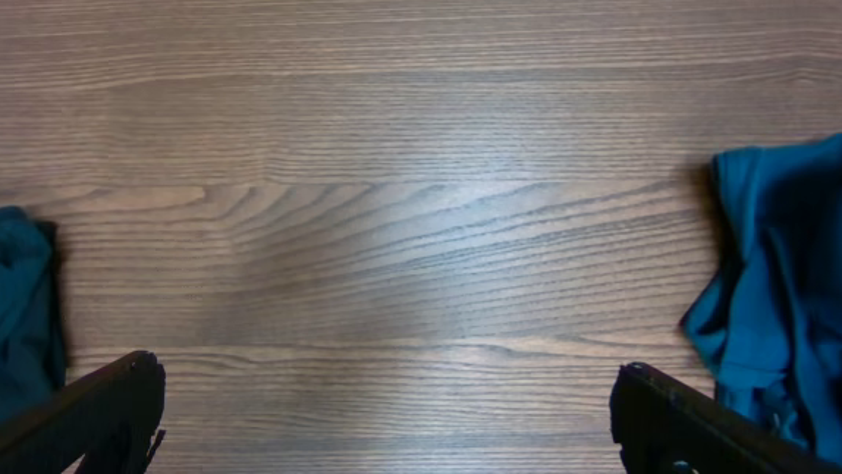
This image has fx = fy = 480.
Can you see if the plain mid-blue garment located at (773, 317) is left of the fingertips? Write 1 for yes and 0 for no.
0
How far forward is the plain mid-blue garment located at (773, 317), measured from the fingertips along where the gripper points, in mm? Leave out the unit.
204
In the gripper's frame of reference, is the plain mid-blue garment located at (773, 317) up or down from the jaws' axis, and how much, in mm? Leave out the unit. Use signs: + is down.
148
